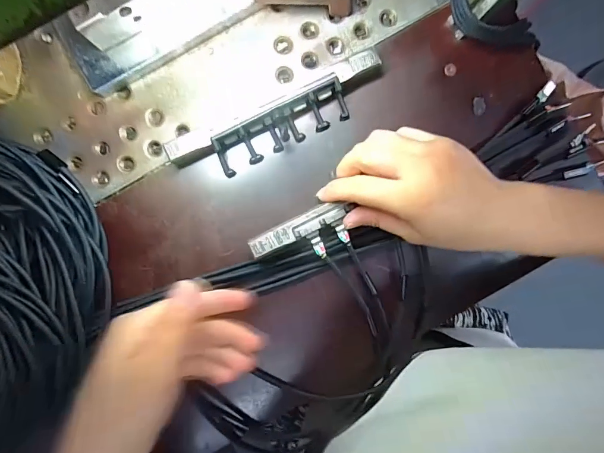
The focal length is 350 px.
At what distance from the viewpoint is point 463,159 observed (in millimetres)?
237

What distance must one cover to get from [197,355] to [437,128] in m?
0.25

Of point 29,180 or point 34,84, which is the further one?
point 34,84

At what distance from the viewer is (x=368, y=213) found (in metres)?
0.26

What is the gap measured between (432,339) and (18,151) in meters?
0.43

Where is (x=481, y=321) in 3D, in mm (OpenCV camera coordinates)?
(221, 117, 429)

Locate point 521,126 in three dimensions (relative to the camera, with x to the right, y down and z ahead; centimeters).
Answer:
(17.8, -8.1, 28.3)

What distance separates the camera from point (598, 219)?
0.753 ft

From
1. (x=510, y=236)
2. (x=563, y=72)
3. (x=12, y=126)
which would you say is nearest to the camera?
(x=510, y=236)

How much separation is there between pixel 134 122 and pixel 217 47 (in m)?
0.09

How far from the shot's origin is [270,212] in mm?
364

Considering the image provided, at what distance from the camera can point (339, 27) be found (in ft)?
0.93

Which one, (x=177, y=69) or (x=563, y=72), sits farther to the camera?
(x=563, y=72)

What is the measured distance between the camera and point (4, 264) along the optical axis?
0.826 ft

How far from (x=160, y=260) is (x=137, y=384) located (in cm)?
11.8

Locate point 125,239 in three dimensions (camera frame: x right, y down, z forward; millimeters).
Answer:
(-144, 10, 284)

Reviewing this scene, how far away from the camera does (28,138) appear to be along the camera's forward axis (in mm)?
278

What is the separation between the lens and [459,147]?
0.806 ft

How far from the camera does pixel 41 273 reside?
0.26 m

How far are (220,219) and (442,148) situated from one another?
0.574ft

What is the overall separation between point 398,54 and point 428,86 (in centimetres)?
3.5

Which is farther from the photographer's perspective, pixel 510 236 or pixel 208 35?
pixel 208 35

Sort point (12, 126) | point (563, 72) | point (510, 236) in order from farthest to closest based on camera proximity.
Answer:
point (563, 72)
point (12, 126)
point (510, 236)
